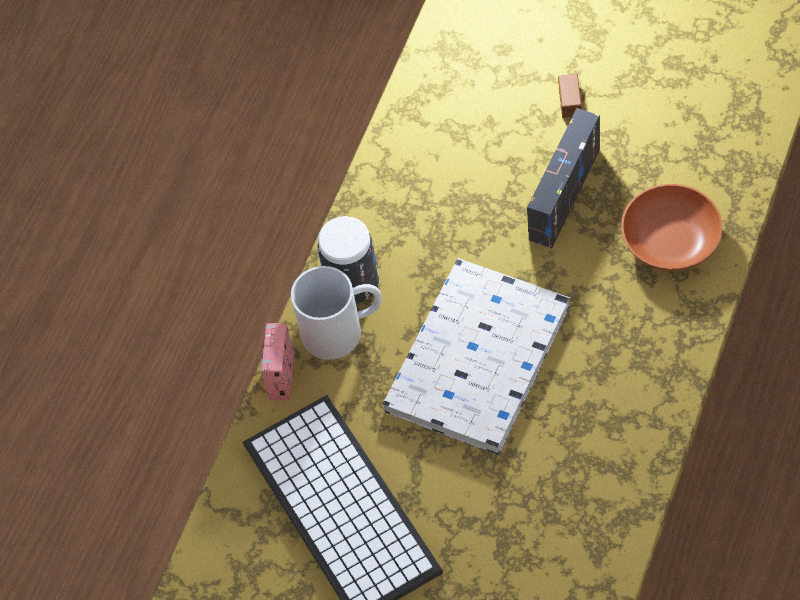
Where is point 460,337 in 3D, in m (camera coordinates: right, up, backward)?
(0.082, -0.051, -2.829)

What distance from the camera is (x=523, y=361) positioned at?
110.33 inches

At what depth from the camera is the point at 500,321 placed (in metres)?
2.836

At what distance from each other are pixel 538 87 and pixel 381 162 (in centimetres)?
25.8

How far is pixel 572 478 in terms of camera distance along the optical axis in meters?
2.735

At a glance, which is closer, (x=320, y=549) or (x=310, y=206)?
(x=320, y=549)

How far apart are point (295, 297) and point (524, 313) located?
1.021 ft

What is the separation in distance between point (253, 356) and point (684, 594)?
2.877ft

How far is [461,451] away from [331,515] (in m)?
0.194

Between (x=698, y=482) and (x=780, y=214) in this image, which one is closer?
(x=698, y=482)

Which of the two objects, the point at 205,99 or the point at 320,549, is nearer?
the point at 320,549

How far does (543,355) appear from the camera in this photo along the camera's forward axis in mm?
2820

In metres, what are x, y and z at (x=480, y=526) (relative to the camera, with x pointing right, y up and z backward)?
(0.104, -0.293, -2.712)

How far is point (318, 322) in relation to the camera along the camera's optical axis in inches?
108.93

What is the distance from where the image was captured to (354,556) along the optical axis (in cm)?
268.7

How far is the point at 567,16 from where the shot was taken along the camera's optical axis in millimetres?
3115

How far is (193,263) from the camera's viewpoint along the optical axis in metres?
3.860
